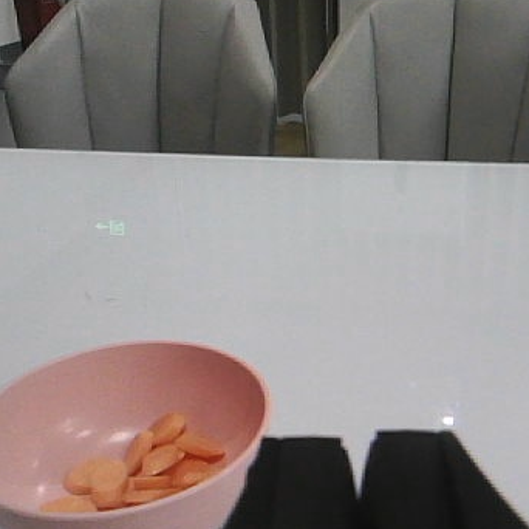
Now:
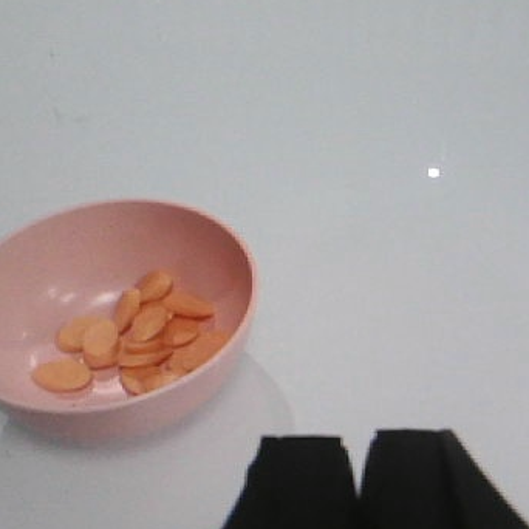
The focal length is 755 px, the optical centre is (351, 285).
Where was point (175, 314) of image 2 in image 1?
[187, 454]
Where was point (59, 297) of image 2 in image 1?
[75, 432]
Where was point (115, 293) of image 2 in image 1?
[129, 434]
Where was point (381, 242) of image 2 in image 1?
[395, 398]
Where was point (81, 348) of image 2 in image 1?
[89, 489]
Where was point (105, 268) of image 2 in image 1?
[123, 410]
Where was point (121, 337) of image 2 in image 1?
[130, 478]
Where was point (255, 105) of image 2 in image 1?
[277, 289]
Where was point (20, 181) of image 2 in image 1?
[50, 349]
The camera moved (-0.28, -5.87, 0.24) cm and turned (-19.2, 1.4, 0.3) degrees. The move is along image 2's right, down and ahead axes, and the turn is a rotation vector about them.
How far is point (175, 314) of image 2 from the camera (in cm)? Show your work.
Same point in image 1: (187, 454)
Lens distortion: small
With the camera's turn undone = (187, 454) rotated by (19.2, -1.4, -0.3) degrees = (171, 199)
Disparity in y = 199 - 314 = -115 px
Pixels from centre = 199 - 285 = -86 px
Depth = (focal length * move down - pixels from centre * move ahead) / disparity = (755 * (-5.87) - (-86) * 0.24) / (-115) = (-4431.85 - (-20.64)) / (-115) = -4411.21 / (-115) = 38.4 cm
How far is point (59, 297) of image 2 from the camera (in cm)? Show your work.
Same point in image 1: (75, 432)
Lens distortion: small
With the camera's turn undone = (75, 432) rotated by (19.2, -1.4, -0.3) degrees = (56, 178)
Disparity in y = 178 - 297 = -119 px
Pixels from centre = 178 - 285 = -107 px
Depth = (focal length * move down - pixels from centre * move ahead) / disparity = (755 * (-5.87) - (-107) * 0.24) / (-119) = (-4431.85 - (-25.68)) / (-119) = -4406.17 / (-119) = 37.0 cm
